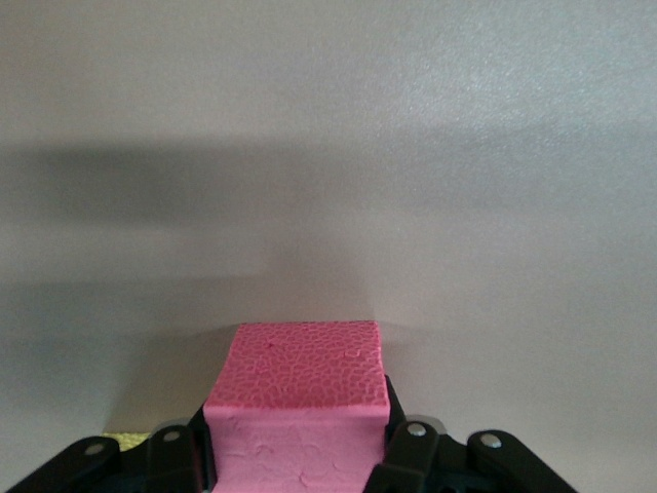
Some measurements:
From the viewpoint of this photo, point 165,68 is 144 mm away.
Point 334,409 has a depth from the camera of 110 mm.
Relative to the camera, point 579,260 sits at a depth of 162 mm.
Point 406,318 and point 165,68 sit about 136 mm from each other.
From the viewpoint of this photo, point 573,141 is 149 mm away.
